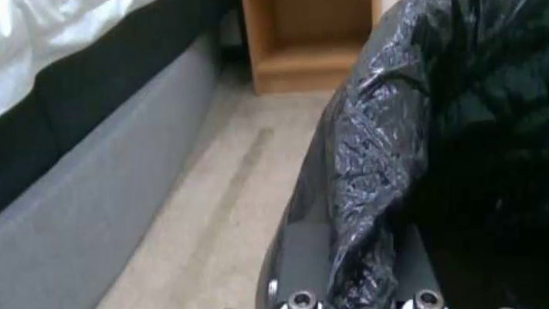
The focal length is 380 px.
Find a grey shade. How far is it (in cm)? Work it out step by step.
Position in the image: (27, 279)
Edges: (10, 205), (107, 287)
Apparent size = √((107 - 10)² + (287 - 205)²) = 127 px
Actual size ≈ 18.9 cm
Distance from the camera = focal length × actual size / apparent size = 380 × 18.9 / 127 = 56.6 cm
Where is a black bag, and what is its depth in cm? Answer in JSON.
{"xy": [503, 119], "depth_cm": 17.0}
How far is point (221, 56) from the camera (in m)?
1.47
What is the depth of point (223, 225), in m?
0.78
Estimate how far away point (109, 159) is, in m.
0.68
